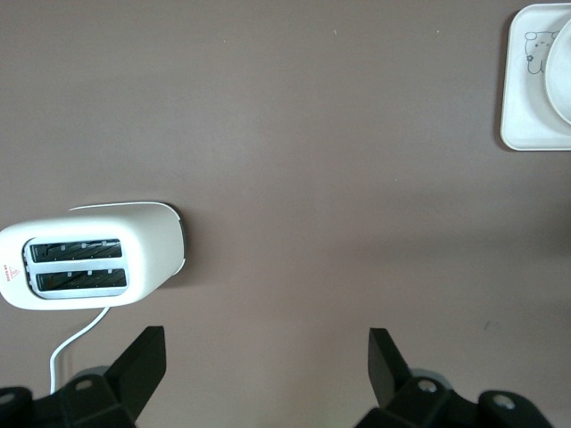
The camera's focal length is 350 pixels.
Seen from the camera, the surface at (x=459, y=194) lies at a depth of 585 mm.
Seen from the camera, the surface at (x=540, y=204) lies at a depth of 582 mm.
Seen from the camera, the surface at (x=336, y=267) lies at a depth of 616 mm.
Seen from the camera, the surface at (x=230, y=51) lies at a depth of 562 mm.
Seen from the camera, the surface at (x=384, y=257) lies at a depth of 609 mm.
Seen from the camera, the surface at (x=184, y=364) lies at a depth of 660 mm.
A string stretched from the surface at (x=540, y=204) to the surface at (x=184, y=364) would measure 702 mm.
